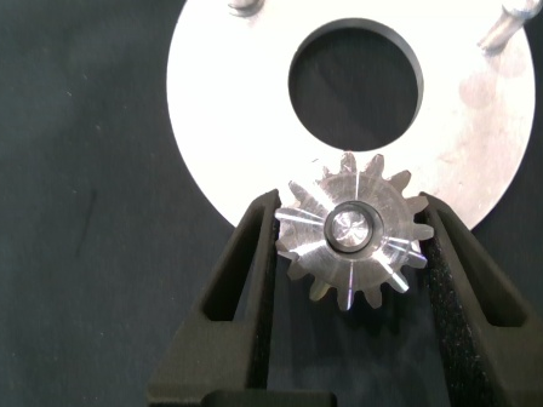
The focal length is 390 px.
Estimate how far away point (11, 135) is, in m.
0.136
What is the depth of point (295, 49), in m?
0.140
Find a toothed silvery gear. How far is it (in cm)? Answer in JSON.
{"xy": [350, 231], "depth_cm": 10.5}
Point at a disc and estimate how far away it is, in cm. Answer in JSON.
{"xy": [245, 141], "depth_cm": 13.8}
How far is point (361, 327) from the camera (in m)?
0.145
